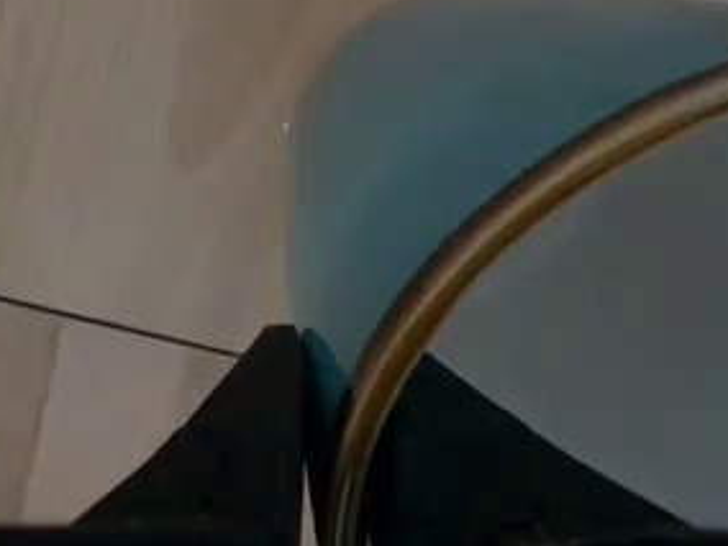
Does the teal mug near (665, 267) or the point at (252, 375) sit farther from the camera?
teal mug near (665, 267)
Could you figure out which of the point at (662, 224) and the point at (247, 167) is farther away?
point at (247, 167)
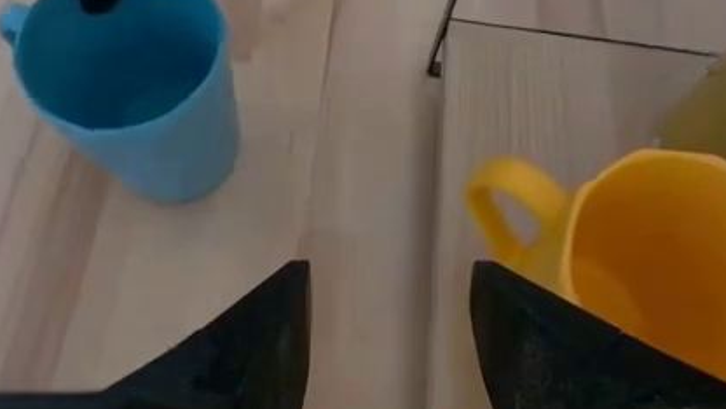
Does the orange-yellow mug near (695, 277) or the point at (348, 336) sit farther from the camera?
point at (348, 336)
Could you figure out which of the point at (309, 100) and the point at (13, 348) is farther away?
point at (309, 100)
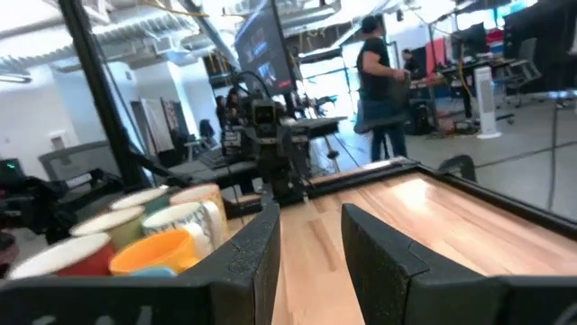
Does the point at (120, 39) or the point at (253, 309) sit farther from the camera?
point at (120, 39)
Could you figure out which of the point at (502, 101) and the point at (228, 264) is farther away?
point at (502, 101)
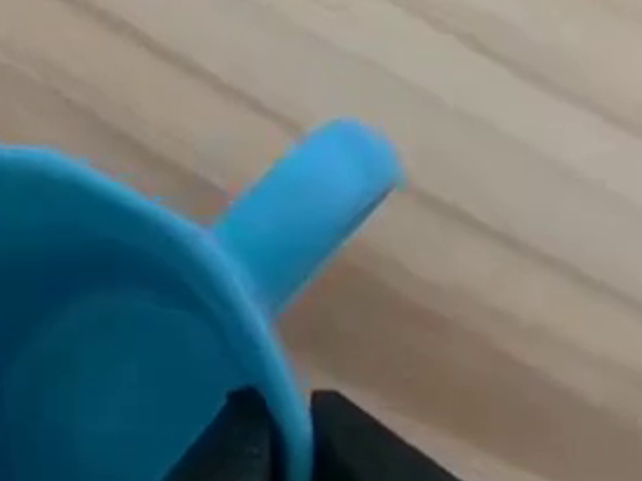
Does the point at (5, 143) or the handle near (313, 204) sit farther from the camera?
point at (5, 143)
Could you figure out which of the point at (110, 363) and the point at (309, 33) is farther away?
point at (309, 33)
